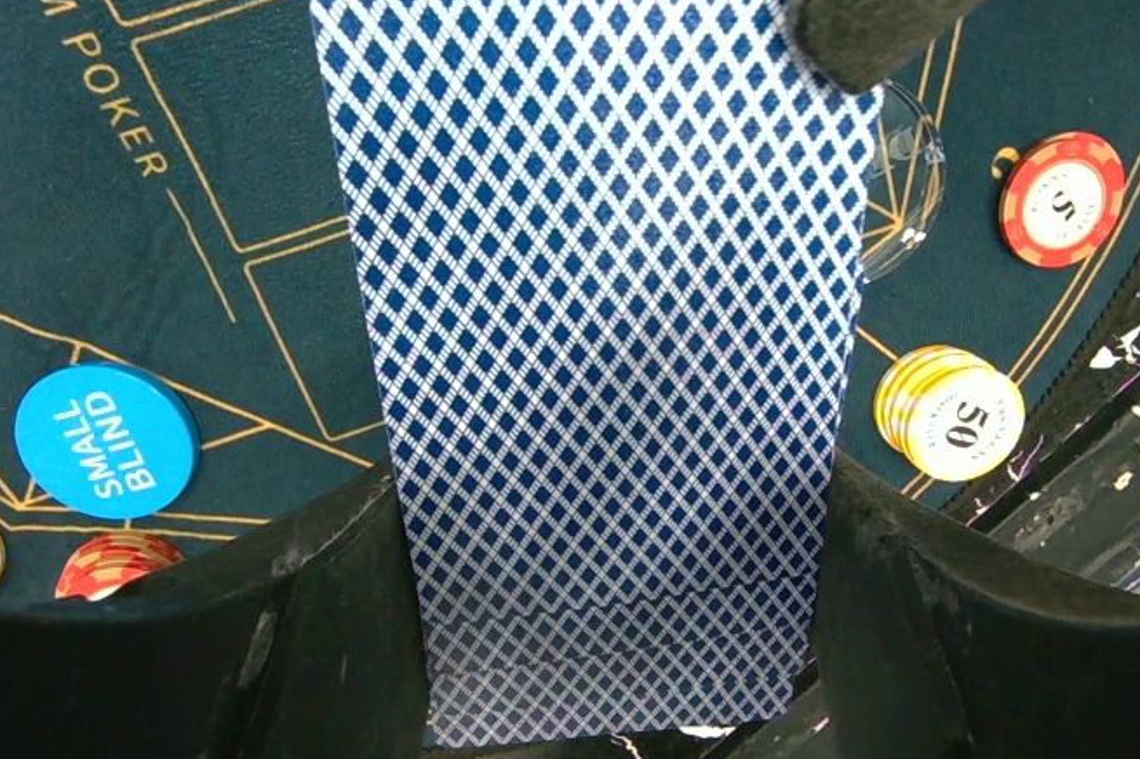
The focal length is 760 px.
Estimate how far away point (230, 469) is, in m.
0.235
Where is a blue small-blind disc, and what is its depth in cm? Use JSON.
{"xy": [105, 423], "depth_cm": 22.0}
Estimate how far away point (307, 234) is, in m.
0.215
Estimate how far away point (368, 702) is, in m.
0.095
